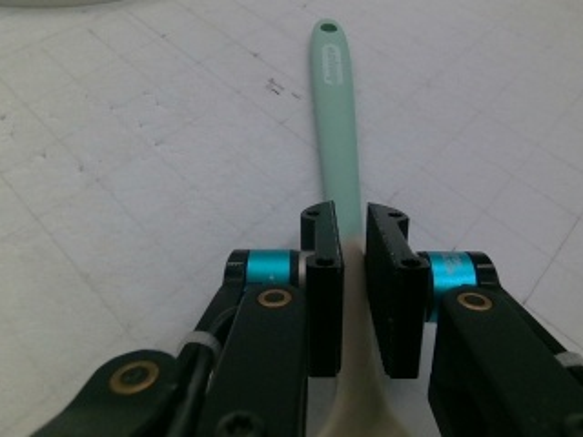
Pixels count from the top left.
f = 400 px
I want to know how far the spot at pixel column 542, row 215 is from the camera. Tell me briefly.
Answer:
The camera is separated from the spot at pixel column 542, row 215 by 123 mm.
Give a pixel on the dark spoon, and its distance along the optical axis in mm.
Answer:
I can't see the dark spoon here.
